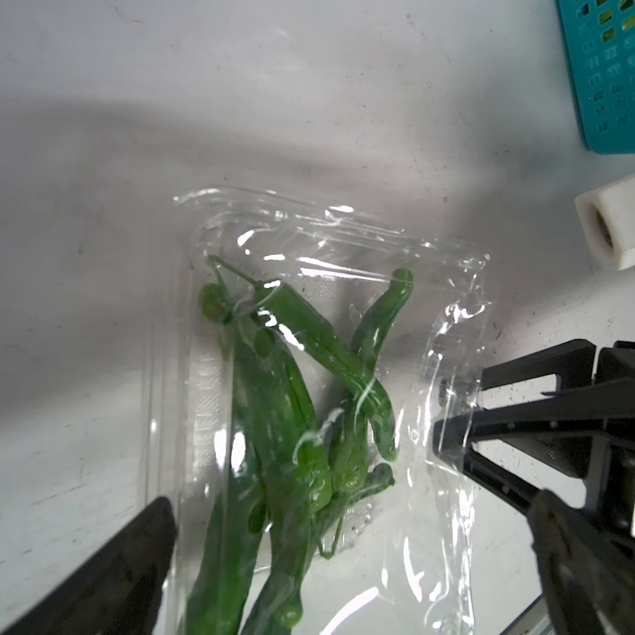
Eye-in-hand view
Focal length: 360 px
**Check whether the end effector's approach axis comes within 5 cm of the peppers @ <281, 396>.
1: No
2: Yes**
2

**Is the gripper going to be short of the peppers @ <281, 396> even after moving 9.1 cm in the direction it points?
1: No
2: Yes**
1

